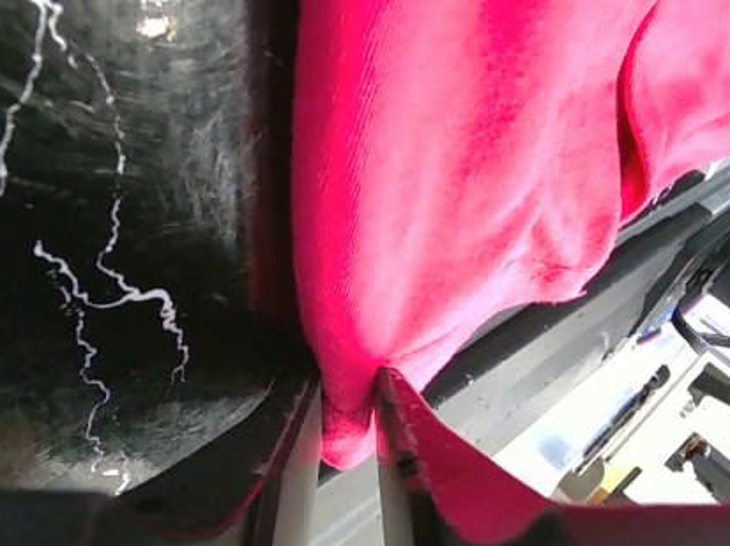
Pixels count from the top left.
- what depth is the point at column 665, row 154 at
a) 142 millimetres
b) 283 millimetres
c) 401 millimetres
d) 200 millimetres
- d
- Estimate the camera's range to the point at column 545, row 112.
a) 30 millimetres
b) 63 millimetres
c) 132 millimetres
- c
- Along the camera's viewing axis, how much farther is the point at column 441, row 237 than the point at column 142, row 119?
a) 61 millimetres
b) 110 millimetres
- a
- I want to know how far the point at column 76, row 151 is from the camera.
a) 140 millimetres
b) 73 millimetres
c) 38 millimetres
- b
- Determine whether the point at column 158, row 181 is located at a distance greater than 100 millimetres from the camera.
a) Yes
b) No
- b
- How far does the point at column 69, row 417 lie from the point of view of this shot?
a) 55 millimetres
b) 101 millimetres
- b
